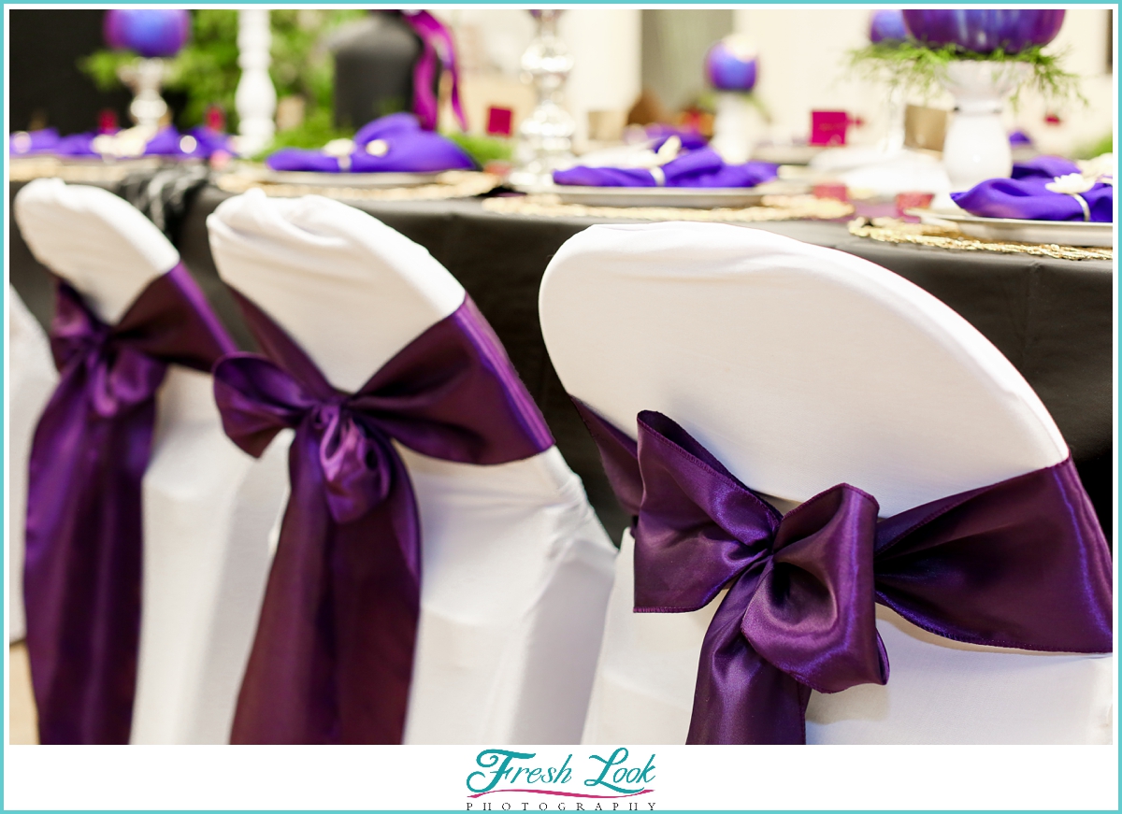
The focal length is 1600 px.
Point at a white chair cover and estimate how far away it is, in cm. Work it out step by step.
Pixel: (806, 434)
Edge pixels: (630, 228), (1026, 739)
Apparent size = √((1026 − 630)² + (739 − 228)²) = 646 px
Real size ≈ 43.1 cm
Distance from the camera = focal length × real size / apparent size = 1600 × 43.1 / 646 = 106.7 cm
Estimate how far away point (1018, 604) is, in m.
1.043
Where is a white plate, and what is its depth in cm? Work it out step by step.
Pixel: (672, 194)
Edge pixels: (515, 187), (809, 190)
Apparent size = √((809 − 515)² + (190 − 187)²) = 294 px
Real size ≈ 27.6 cm
Distance from the camera = focal length × real size / apparent size = 1600 × 27.6 / 294 = 150.2 cm
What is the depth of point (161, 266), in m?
1.526
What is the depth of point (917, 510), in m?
1.048
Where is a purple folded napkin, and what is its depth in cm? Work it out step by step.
Pixel: (672, 174)
Edge pixels: (553, 176), (775, 169)
Apparent size = √((775 − 553)² + (176 − 169)²) = 222 px
Real size ≈ 21.4 cm
Distance from the camera = focal length × real size / apparent size = 1600 × 21.4 / 222 = 154.2 cm
